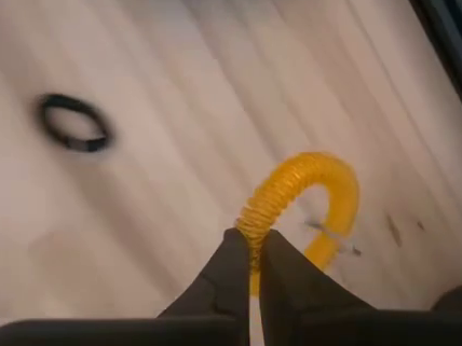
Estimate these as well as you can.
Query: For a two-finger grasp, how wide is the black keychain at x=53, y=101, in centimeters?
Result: 3.8 cm
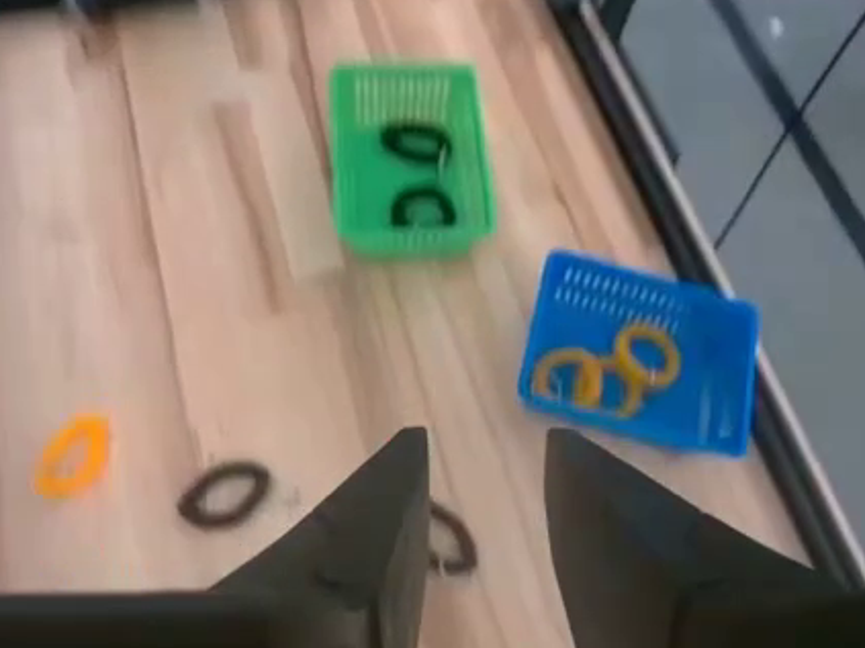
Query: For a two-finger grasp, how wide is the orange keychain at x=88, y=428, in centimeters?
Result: 4.2 cm
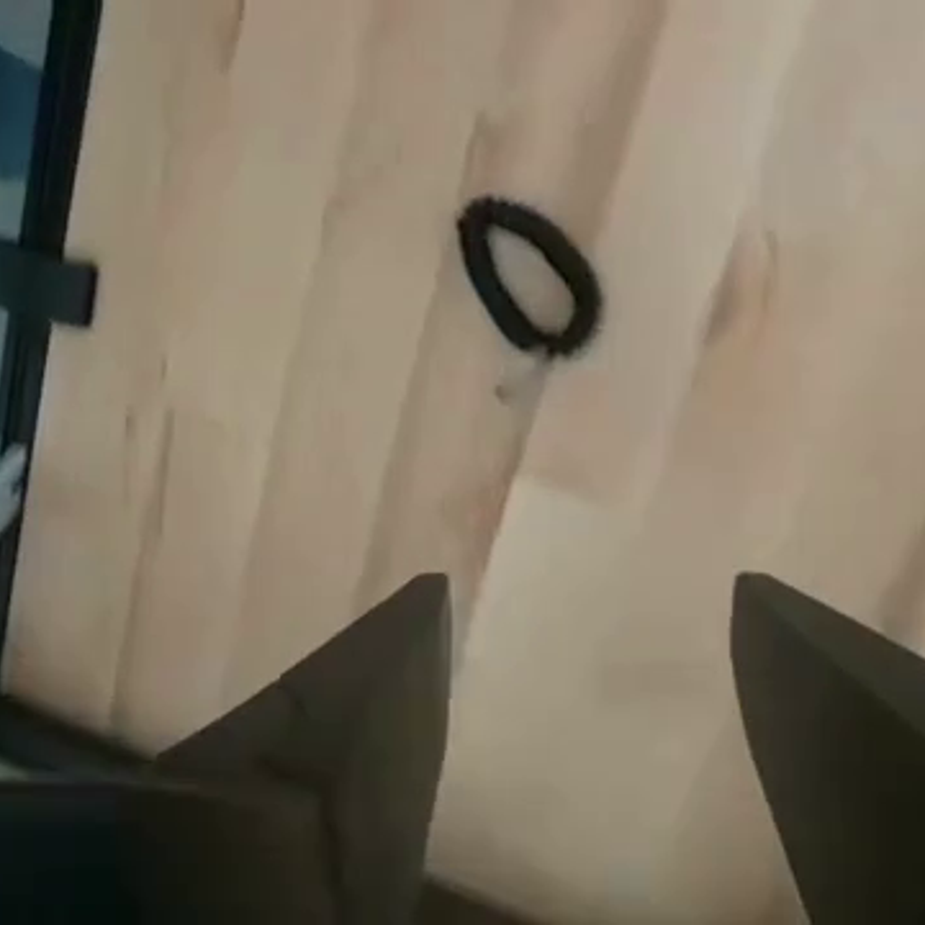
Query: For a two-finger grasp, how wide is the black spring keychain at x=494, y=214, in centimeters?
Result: 3.5 cm
